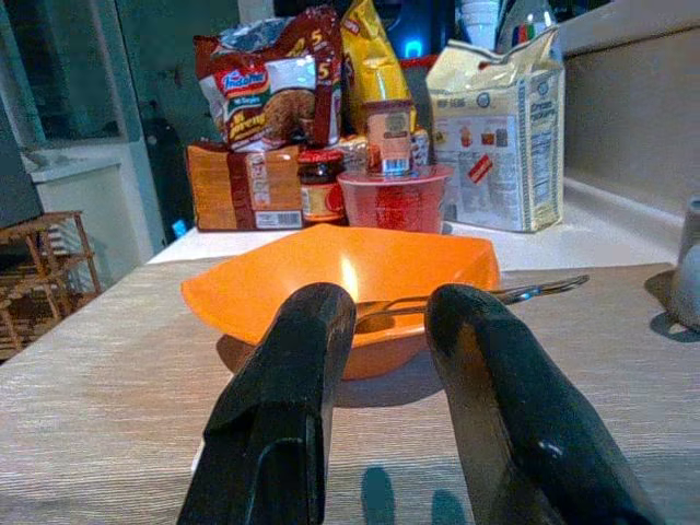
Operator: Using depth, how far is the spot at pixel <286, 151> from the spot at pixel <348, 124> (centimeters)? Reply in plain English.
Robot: I'd say 10.1 centimetres.
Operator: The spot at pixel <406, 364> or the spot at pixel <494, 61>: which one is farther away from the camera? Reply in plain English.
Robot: The spot at pixel <494, 61> sits farther back.
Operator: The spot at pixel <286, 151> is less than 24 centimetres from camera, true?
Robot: no
